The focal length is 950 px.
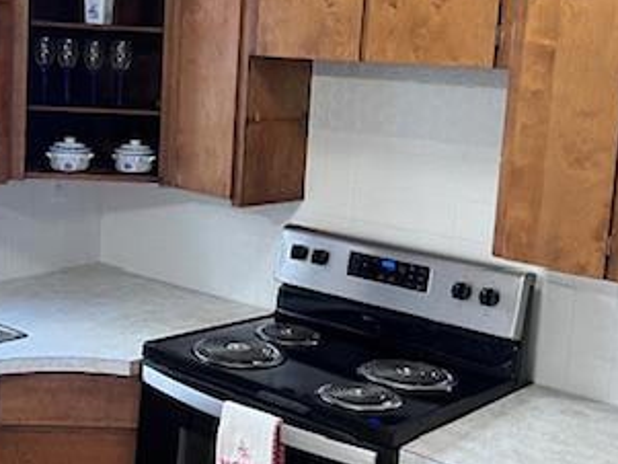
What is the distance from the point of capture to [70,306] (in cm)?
286

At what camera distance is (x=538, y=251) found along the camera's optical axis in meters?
2.19

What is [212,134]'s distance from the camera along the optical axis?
2.72m

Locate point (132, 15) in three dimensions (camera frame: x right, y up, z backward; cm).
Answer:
(-57, 70, -299)

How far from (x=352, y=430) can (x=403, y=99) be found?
1.00m

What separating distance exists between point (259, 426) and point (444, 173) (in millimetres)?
876

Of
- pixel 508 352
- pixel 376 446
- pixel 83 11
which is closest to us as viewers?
pixel 376 446

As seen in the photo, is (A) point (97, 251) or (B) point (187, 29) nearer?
(B) point (187, 29)

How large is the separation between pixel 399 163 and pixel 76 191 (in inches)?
48.7

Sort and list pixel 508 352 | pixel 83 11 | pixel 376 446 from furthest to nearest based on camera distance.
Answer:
pixel 83 11 → pixel 508 352 → pixel 376 446

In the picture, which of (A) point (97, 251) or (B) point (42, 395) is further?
(A) point (97, 251)

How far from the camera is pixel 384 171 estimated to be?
2.70 metres

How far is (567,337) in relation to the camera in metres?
2.44

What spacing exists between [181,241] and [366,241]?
759 millimetres

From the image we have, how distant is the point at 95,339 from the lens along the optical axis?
2.56 m

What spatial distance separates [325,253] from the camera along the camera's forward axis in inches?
108

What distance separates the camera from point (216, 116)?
106 inches

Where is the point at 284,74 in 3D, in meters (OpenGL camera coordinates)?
(-0.07, 0.46, -2.75)

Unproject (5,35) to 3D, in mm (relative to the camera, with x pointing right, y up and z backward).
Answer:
(-881, 570, -2661)

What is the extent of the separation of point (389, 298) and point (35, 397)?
3.20ft

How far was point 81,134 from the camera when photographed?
10.0ft

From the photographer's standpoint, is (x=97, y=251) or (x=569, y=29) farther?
(x=97, y=251)

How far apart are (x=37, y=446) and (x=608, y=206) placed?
153 centimetres
